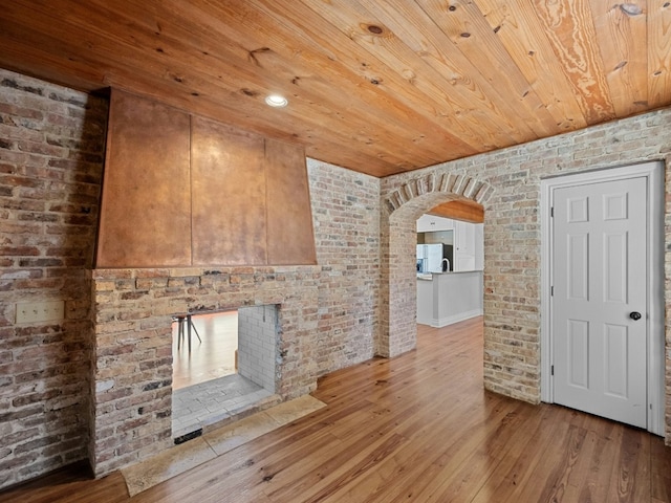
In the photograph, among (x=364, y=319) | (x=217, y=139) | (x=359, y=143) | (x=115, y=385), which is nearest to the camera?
(x=115, y=385)

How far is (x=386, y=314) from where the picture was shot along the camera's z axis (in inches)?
177

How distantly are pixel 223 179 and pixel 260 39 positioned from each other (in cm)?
130

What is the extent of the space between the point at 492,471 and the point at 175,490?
2.09 metres

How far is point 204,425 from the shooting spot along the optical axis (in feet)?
8.59

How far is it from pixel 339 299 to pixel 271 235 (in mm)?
1438

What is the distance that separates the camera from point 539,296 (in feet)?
10.3

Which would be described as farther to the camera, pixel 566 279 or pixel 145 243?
pixel 566 279

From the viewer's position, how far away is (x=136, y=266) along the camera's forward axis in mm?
2248

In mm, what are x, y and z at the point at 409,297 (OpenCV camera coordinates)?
(1128, 696, 4805)

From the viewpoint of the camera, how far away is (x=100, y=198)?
2.18 metres

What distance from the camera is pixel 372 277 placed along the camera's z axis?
448 centimetres

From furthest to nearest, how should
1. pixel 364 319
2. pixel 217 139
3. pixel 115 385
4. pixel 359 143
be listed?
pixel 364 319 → pixel 359 143 → pixel 217 139 → pixel 115 385

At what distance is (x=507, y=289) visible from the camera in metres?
3.32

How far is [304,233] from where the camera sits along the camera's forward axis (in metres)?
3.31

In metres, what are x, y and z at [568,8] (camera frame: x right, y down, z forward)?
(1.10, -1.14, 1.49)

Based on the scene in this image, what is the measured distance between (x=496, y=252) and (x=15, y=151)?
13.5 feet

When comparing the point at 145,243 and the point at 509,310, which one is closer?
the point at 145,243

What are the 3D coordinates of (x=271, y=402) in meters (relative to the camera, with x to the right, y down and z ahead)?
(-0.62, 1.46, 3.04)

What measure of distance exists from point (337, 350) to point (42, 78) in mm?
3667

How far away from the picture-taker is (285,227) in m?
3.14

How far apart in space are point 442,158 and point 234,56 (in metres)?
2.66

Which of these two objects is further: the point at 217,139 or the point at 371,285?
the point at 371,285
